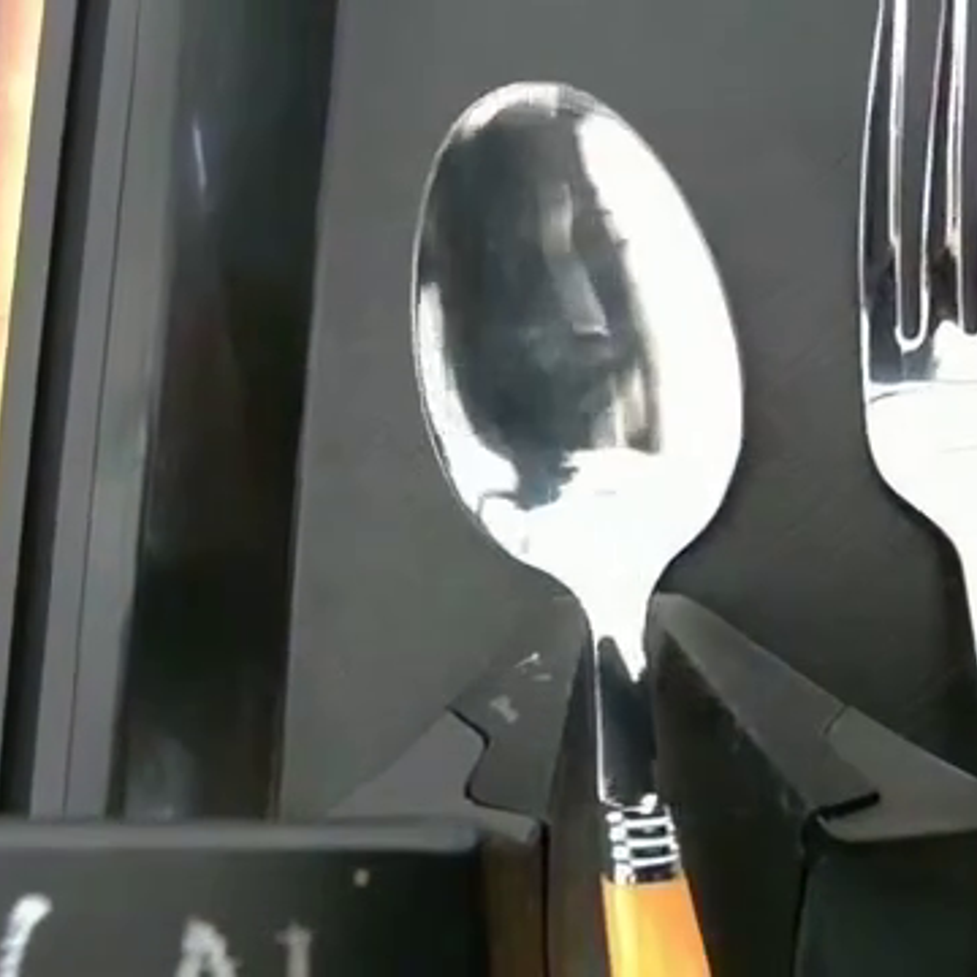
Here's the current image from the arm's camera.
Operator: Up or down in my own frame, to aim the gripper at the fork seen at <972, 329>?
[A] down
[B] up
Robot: B
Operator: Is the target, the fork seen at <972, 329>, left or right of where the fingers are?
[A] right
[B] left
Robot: A
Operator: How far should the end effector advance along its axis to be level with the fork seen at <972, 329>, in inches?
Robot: 0.7 inches.
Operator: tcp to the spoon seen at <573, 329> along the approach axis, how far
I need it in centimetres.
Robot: 2.3 centimetres.
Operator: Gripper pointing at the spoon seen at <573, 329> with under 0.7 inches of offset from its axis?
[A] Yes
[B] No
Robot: B
